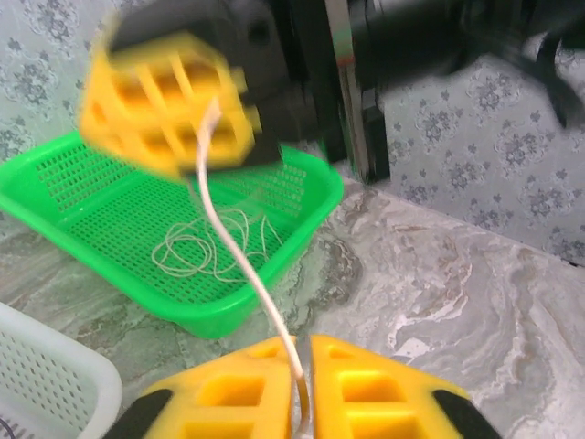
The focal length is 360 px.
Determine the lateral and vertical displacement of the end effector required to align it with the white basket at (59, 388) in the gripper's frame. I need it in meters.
Left by 0.181 meters and down by 0.157 meters.
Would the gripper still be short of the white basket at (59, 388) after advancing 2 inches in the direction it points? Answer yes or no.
Yes.
